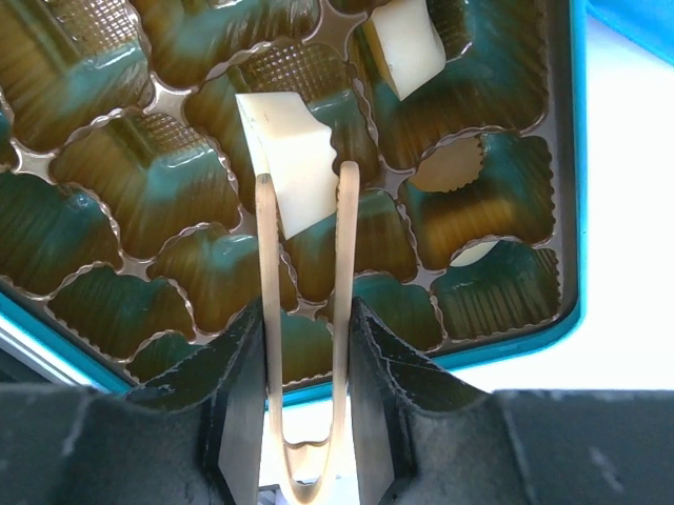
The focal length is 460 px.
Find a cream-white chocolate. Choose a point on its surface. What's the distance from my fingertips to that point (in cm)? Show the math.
Where the fingertips would meet: at (307, 305), depth ~ 15.0 cm
Cream-white chocolate: at (288, 139), depth ~ 10.2 cm
Forward = object depth - fingertip depth = 10.2 - 15.0 = -4.8 cm
Right of the fingertips ~ -0.4 cm
Down from the fingertips ~ -4.2 cm
Distance = sqrt(forward**2 + right**2 + down**2) = sqrt((-4.8)**2 + (-0.4)**2 + (-4.2)**2) = 6.4 cm
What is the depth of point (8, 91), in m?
0.117
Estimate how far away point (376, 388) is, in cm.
8.0
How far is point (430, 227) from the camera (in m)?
0.157
